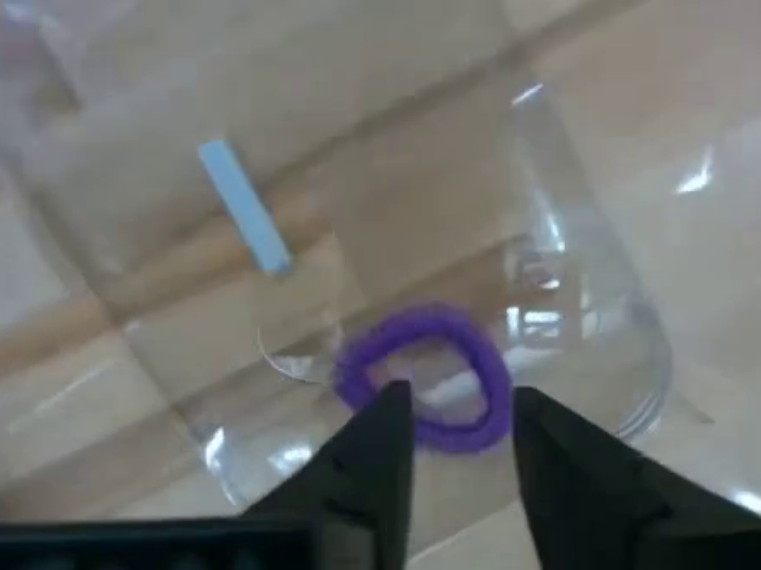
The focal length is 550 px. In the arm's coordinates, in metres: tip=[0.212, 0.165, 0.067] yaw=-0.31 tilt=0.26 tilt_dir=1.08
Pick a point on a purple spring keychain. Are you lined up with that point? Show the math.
Purple spring keychain: at (424, 379)
Going straight down, the gripper lands at: (442, 353)
Offset right in the image ≈ -0.005 m
Offset up in the image ≈ -0.009 m
Image right, in the arm's axes = (cos(yaw), sin(yaw)) = (cos(-0.31), sin(-0.31)) = (0.952, -0.305)
Image up, in the arm's axes = (-sin(yaw), cos(yaw)) = (0.305, 0.952)
Move = offset right × image right + offset up × image up = -0.005 × (0.952, -0.305) + (-0.009) × (0.305, 0.952) = (-0.008, -0.007) m
Goal = tip + move = (0.212, 0.165) + (-0.008, -0.007) = (0.204, 0.158) m
Length of the move = √((-0.008)² + (-0.007)²) = 0.011 m
Lined up (within 0.02 m)? 0.011 < 0.02, so yes
